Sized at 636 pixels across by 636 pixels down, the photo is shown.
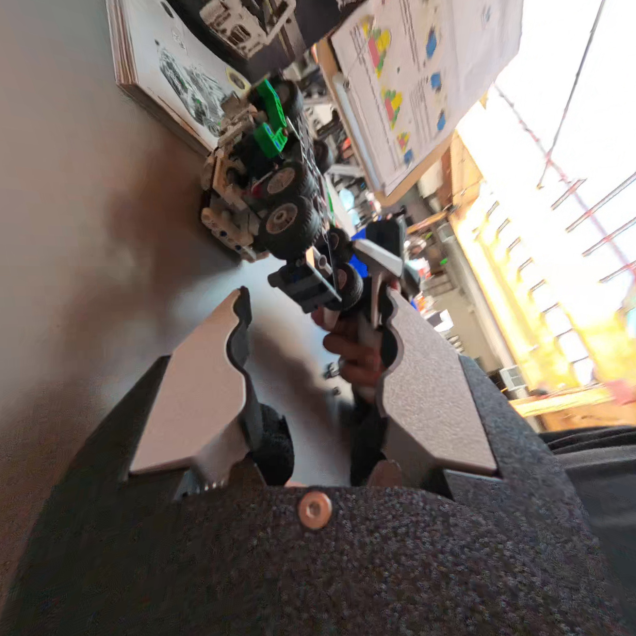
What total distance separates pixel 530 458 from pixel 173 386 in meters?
0.093

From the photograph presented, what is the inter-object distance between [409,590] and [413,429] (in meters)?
0.031

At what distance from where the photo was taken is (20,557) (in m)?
0.078

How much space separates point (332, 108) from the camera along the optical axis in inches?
18.26

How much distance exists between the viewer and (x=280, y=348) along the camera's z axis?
247 millimetres

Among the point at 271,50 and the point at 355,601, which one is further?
the point at 271,50

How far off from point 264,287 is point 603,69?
732.4cm

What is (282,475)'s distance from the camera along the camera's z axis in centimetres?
17.6

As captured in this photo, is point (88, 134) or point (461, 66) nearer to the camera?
point (88, 134)

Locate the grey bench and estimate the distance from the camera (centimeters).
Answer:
(80, 240), 12.6 centimeters

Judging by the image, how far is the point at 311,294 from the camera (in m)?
0.151

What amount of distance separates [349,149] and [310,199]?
2.734 meters

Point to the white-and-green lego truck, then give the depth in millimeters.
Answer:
(254, 191), 162 millimeters

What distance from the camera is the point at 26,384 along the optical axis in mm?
93

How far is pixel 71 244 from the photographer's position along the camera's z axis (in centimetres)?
12.1

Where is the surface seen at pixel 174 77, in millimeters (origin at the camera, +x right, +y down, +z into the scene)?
(-123, -207, 238)

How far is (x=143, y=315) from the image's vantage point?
0.140 meters

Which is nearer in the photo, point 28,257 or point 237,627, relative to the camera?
point 237,627

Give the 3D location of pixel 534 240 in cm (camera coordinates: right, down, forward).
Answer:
(394.7, -141.3, 498.6)
